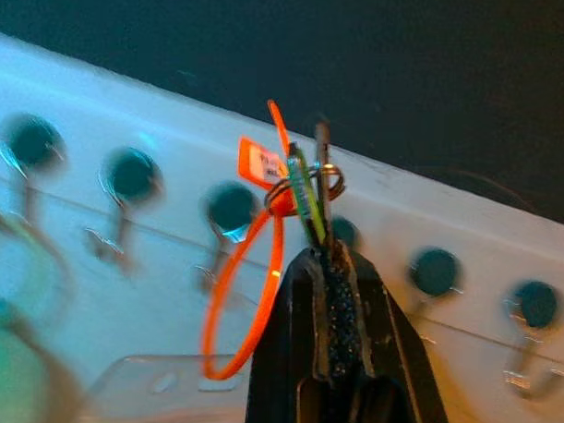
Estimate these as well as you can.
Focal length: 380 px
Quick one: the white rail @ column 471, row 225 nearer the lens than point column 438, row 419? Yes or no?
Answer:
No.
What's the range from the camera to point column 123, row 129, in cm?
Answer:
The distance from the camera to point column 123, row 129 is 16 cm.
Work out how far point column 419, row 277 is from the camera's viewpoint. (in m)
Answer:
From the viewpoint of this photo, point column 419, row 277 is 0.16 m away.
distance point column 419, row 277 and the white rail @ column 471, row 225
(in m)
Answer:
The vector from point column 419, row 277 to the white rail @ column 471, row 225 has a length of 0.03 m.
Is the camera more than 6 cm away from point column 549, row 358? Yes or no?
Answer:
Yes.
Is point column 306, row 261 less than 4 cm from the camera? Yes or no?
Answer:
No.
